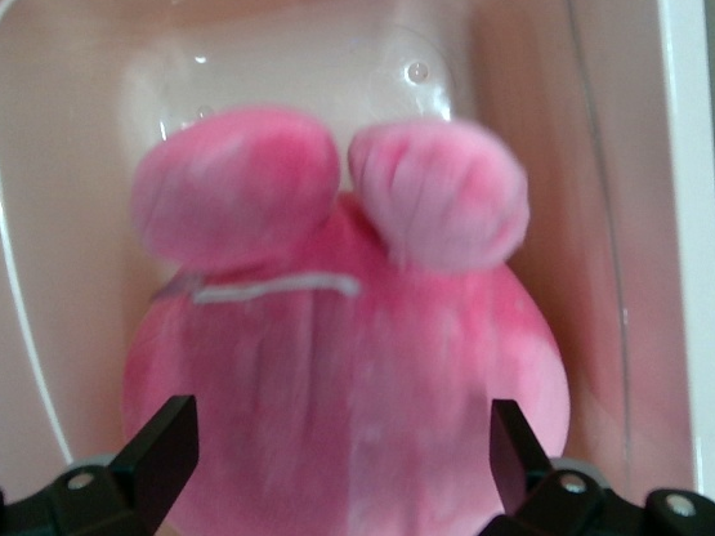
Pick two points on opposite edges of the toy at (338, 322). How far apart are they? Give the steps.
Real span ~ 14.9 cm
Edges: (143, 322), (544, 322)
Span in pixels = 544 - 143 = 401 px
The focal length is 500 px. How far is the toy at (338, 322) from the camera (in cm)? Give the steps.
Distance from the camera = focal length * real span / span in pixels = 500 * 14.9 / 401 = 18.6 cm
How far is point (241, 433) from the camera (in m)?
0.167
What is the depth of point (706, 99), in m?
0.133
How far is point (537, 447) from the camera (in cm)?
12.0
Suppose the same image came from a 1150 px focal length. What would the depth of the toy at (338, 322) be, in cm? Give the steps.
Distance from the camera = focal length * real span / span in pixels = 1150 * 14.9 / 401 = 42.7 cm
